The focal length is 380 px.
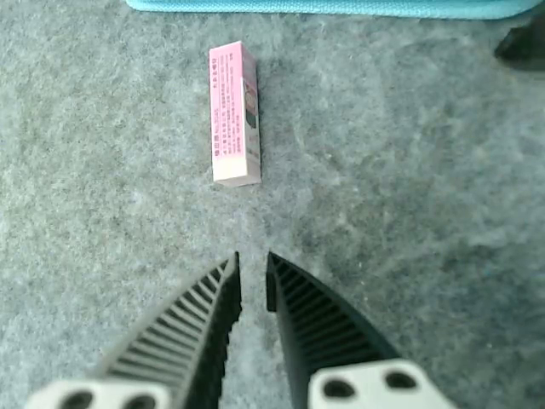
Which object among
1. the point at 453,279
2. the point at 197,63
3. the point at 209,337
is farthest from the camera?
the point at 197,63

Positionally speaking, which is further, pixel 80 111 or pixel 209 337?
pixel 80 111

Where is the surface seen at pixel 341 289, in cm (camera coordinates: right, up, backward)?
(2.5, -3.0, -14.0)

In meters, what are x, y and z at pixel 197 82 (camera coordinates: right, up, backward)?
(-0.033, 0.057, -0.175)

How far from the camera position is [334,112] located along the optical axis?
149 mm

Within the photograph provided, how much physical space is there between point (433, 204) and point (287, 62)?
8.1cm

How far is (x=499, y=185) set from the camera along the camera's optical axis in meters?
0.13

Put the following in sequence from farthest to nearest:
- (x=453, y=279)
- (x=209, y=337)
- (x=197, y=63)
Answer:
(x=197, y=63)
(x=453, y=279)
(x=209, y=337)

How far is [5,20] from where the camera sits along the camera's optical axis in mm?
238

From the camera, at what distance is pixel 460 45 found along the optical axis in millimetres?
136

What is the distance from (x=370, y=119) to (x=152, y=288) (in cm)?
11.5

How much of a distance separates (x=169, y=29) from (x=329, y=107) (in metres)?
0.09

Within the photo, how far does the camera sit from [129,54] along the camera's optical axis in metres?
0.19

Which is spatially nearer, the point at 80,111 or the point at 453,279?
the point at 453,279

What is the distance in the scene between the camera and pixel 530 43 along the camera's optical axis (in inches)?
4.94

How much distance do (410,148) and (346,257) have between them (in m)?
0.04

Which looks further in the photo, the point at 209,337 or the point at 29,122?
the point at 29,122

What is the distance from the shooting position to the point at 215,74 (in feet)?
0.51

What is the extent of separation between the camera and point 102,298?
177 mm

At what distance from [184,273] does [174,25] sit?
11.8 cm

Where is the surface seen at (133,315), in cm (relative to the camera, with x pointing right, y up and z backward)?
(-6.1, -4.8, -17.0)

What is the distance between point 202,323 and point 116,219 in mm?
106

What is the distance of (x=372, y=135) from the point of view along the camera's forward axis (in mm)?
143
